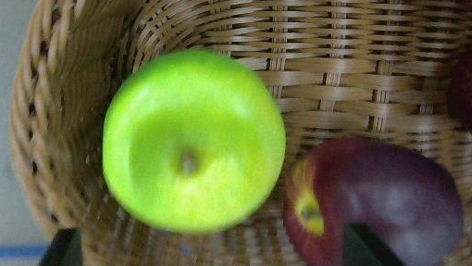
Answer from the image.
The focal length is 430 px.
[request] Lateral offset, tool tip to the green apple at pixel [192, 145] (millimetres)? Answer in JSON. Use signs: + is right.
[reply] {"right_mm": -5}
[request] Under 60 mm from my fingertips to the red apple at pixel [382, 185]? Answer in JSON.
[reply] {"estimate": false}
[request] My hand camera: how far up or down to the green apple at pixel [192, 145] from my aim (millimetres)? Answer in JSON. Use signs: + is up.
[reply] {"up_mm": 27}
